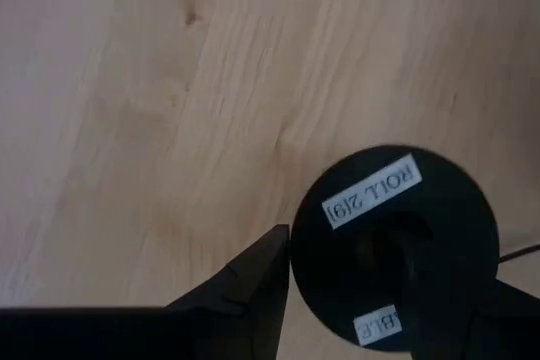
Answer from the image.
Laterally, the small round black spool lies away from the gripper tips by 2.5 centimetres to the right.
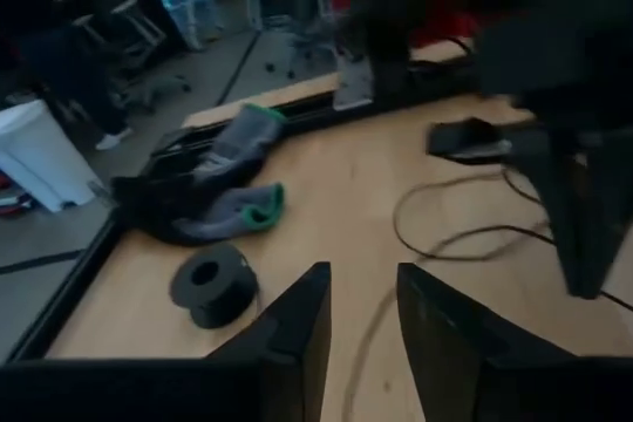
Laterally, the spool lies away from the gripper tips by 10.5 centimetres to the left.
